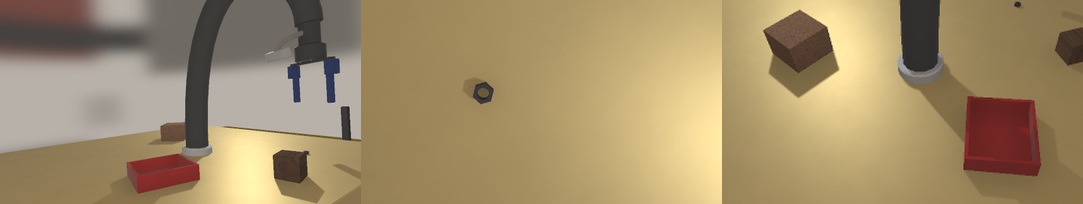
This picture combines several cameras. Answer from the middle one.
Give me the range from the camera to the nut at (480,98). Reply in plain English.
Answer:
The estimated depth of the nut at (480,98) from the camera is 0.245m.
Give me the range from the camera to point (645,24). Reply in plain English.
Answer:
The estimated depth of point (645,24) from the camera is 0.250m.
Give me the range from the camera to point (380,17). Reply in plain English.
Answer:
The estimated depth of point (380,17) from the camera is 0.229m.
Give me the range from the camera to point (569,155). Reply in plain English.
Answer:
The estimated depth of point (569,155) from the camera is 0.269m.
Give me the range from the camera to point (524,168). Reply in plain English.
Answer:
The estimated depth of point (524,168) from the camera is 0.268m.
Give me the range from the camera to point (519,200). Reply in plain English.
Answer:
The estimated depth of point (519,200) from the camera is 0.274m.
